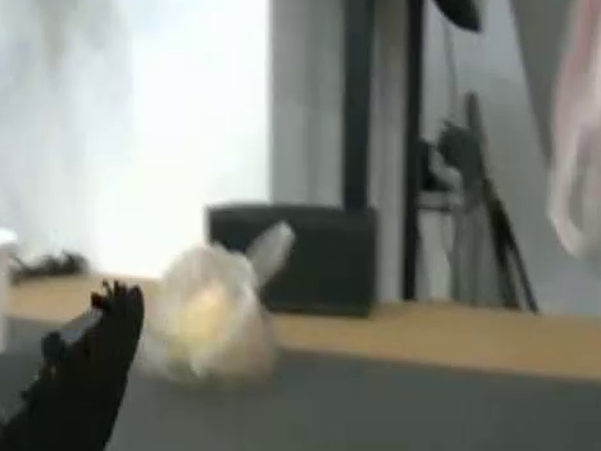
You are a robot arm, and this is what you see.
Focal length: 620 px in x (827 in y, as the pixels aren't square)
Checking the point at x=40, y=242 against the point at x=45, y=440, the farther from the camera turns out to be the point at x=40, y=242.
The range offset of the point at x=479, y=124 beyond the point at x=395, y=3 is 1.5 m.
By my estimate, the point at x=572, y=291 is 2.8 m from the camera.
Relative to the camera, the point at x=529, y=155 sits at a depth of 2.8 m.
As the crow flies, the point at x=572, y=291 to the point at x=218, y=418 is 2.7 m.
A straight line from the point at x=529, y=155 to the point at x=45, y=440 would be 3.0 m long.
